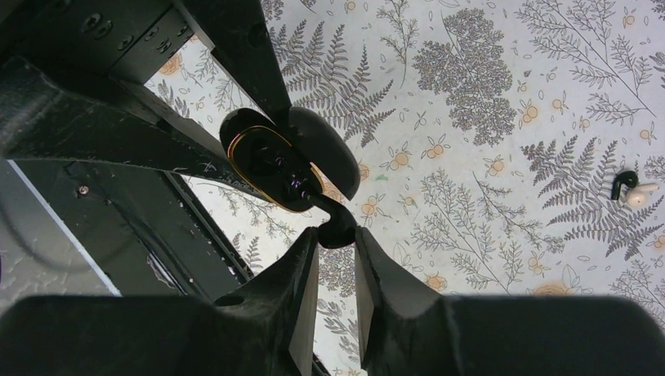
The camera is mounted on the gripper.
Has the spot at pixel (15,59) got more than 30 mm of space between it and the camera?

Yes.

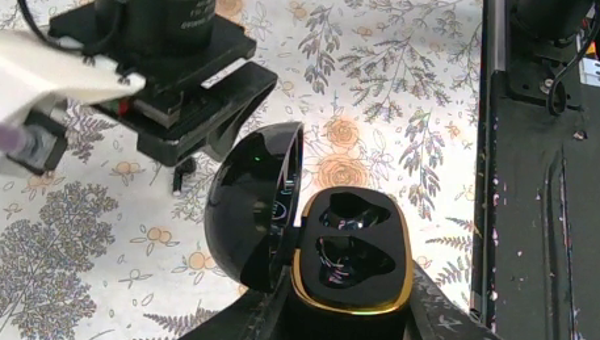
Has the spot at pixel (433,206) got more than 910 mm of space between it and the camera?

No.

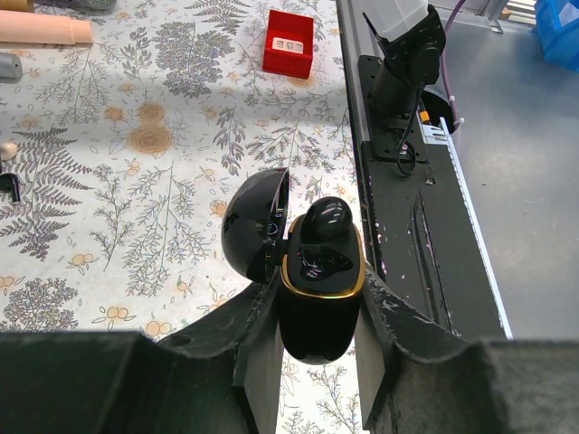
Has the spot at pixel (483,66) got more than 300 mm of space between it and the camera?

Yes.

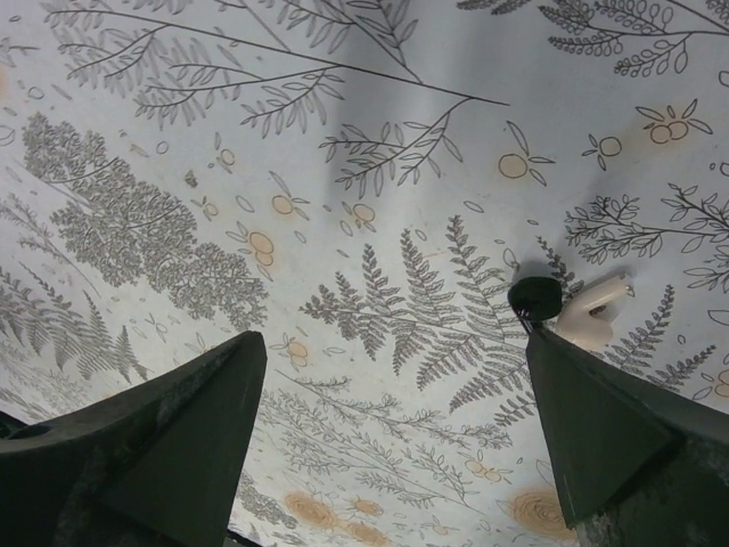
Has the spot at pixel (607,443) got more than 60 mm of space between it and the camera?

Yes.

